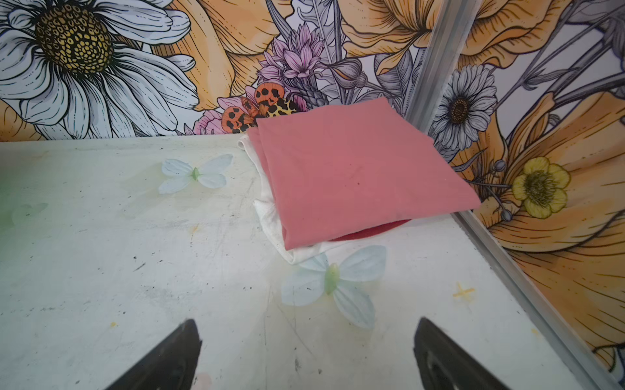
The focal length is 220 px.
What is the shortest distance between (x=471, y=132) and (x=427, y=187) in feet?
0.580

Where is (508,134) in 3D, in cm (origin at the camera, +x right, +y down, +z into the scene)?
(26.4, -8.8, 28.4)

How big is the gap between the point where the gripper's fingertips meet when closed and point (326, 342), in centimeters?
9.6

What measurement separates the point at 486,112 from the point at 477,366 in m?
0.366

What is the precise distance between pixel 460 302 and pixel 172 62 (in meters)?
0.490

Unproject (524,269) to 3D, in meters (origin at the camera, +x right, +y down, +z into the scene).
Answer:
(0.274, 0.073, 0.274)

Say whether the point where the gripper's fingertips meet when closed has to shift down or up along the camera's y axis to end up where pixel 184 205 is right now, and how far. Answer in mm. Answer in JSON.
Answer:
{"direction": "up", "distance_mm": 51}

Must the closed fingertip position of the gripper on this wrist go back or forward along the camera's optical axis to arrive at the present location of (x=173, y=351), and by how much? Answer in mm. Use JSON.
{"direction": "back", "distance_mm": 19}

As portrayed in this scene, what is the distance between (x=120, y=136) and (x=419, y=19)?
56.2 cm

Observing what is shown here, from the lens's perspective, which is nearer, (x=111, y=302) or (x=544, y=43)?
(x=111, y=302)

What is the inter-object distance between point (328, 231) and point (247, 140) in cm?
21.8

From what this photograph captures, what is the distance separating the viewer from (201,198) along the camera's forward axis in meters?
0.284

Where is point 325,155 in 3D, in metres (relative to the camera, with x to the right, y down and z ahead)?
(0.024, -0.058, 0.269)

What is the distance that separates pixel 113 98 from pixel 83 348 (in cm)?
38.0

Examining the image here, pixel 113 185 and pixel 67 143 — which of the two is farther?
pixel 67 143

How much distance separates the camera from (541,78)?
246 millimetres

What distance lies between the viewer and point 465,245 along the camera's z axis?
0.242 m

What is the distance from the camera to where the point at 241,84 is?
0.383m

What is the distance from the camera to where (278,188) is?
0.778 feet

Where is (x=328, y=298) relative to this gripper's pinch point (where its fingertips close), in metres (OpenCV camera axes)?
(0.022, 0.027, 0.104)

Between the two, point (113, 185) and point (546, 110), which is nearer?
point (546, 110)

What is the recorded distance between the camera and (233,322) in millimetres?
182

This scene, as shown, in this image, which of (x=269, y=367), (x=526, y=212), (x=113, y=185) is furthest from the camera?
(x=113, y=185)

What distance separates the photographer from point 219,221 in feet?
0.842

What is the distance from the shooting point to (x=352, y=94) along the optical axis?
1.363 ft

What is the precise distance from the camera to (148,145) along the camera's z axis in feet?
1.207

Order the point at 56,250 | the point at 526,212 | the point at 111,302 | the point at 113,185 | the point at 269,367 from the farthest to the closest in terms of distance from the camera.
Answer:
the point at 113,185
the point at 526,212
the point at 56,250
the point at 111,302
the point at 269,367
